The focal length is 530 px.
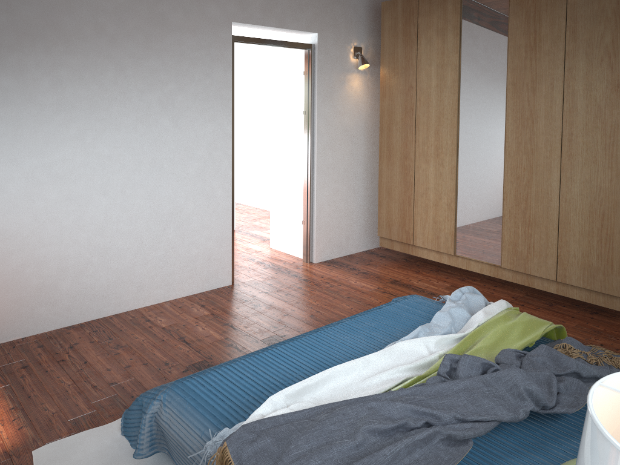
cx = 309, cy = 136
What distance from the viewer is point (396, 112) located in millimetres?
5002

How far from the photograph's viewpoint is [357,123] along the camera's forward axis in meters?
5.36

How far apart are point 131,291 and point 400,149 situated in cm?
263

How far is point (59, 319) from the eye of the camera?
3.54m

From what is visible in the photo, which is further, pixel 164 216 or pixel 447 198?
pixel 447 198

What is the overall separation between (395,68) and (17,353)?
3.70 meters

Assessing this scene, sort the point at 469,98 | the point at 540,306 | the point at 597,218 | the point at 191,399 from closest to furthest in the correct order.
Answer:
the point at 191,399, the point at 597,218, the point at 540,306, the point at 469,98

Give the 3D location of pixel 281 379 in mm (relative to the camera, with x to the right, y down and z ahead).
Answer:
(-124, 1072, 2328)

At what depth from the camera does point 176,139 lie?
4.04 m

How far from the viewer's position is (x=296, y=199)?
5.26m

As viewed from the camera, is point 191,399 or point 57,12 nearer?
point 191,399

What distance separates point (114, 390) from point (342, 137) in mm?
3091

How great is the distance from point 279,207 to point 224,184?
4.06 feet

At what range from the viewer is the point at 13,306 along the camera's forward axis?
11.0 ft

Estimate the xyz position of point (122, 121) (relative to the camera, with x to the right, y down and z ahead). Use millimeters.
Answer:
(-1337, -108, 3758)

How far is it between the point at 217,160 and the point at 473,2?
248 centimetres

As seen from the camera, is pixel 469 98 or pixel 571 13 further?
pixel 469 98

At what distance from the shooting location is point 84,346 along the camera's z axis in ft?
10.8

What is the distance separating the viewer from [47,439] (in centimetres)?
237

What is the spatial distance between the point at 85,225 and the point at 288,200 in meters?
2.18

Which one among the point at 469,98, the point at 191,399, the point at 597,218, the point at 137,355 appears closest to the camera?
the point at 191,399

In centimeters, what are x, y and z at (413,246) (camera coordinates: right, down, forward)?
(97, 102, 494)

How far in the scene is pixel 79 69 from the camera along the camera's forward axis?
11.6 feet
